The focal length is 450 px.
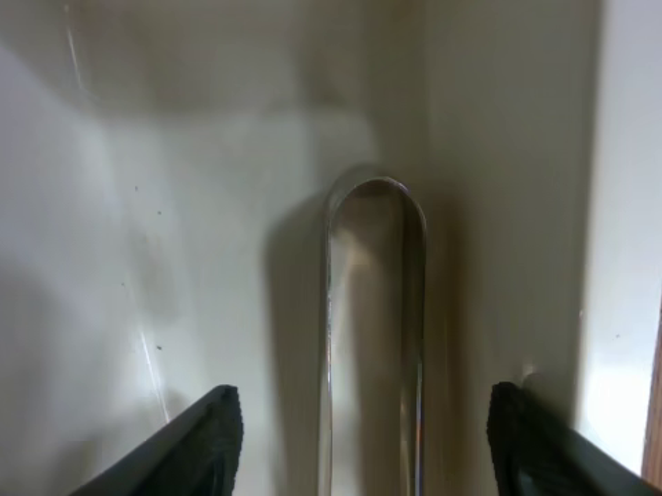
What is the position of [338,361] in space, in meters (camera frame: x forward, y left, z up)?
(0.123, -0.002, -0.031)

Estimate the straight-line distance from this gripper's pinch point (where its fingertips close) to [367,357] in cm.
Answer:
3.0

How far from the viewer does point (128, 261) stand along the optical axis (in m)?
0.108

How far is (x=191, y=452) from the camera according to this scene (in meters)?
0.072

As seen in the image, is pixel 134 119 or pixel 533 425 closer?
pixel 533 425

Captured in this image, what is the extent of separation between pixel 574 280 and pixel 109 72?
99 millimetres

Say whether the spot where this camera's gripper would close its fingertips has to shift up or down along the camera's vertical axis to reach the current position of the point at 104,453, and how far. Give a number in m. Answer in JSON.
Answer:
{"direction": "down", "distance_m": 0.019}

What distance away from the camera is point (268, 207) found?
0.109 m

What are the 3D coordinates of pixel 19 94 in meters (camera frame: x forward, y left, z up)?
(0.096, 0.063, 0.031)

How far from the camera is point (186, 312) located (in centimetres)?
11.3

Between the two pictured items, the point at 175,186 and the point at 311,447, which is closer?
the point at 175,186

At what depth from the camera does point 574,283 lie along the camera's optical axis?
0.225 ft

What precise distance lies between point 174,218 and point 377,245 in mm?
49

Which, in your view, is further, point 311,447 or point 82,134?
point 311,447

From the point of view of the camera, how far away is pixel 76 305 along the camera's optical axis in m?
0.109

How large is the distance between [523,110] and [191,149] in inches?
2.79

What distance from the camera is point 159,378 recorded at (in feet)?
0.384

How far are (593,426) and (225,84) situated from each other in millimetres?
99

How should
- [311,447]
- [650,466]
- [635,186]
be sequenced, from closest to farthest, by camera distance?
[635,186] → [311,447] → [650,466]

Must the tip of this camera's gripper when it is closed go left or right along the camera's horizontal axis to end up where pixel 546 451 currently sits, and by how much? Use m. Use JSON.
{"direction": "right", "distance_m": 0.025}

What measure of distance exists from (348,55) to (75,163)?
0.064 m

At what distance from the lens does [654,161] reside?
0.200ft

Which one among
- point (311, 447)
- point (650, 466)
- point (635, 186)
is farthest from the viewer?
point (650, 466)

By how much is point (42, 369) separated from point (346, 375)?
75 mm

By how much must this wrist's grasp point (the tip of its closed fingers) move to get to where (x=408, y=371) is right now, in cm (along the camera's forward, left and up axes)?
(3.2, -1.5, -0.1)

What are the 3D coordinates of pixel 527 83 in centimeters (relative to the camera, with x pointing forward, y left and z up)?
(7.4, -3.4, 2.8)

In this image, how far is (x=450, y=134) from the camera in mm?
103
